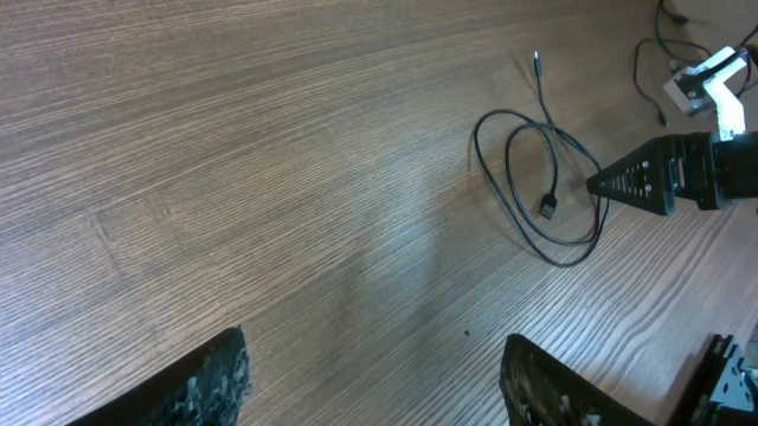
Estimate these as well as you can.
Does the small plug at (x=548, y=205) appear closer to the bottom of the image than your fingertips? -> no
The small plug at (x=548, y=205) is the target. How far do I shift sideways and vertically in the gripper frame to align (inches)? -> 7.2 to the right and 4.0 down
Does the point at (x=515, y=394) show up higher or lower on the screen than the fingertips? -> lower
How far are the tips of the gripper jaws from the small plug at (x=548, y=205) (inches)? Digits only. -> 14.6
